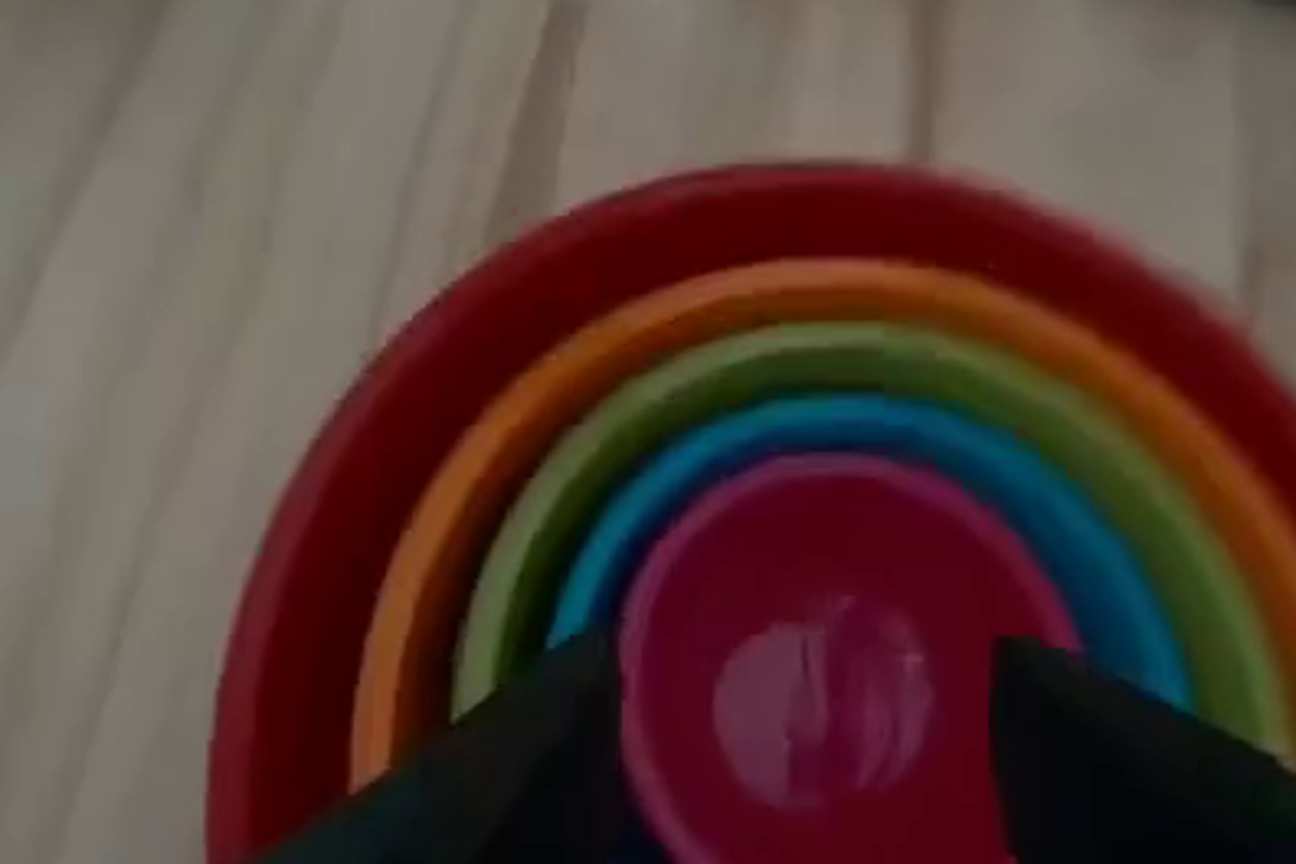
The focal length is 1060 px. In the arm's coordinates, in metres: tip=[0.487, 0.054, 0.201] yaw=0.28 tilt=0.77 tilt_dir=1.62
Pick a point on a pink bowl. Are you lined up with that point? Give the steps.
Pink bowl: at (826, 705)
Where the gripper would land if it went straight down: (667, 813)
Offset right in the image ≈ 0.043 m
Offset up in the image ≈ 0.029 m
Image right, in the arm's axes = (cos(yaw), sin(yaw)) = (cos(0.28), sin(0.28)) = (0.961, 0.276)
Image up, in the arm's axes = (-sin(yaw), cos(yaw)) = (-0.276, 0.961)
Move = offset right × image right + offset up × image up = 0.043 × (0.961, 0.276) + 0.029 × (-0.276, 0.961) = (0.033, 0.040) m
Target = tip + move = (0.487, 0.054) + (0.033, 0.040) = (0.520, 0.094) m
Distance to move = √(0.033² + 0.040²) = 0.052 m
Lined up (within 0.02 m)? 0.052 ≥ 0.02, so no
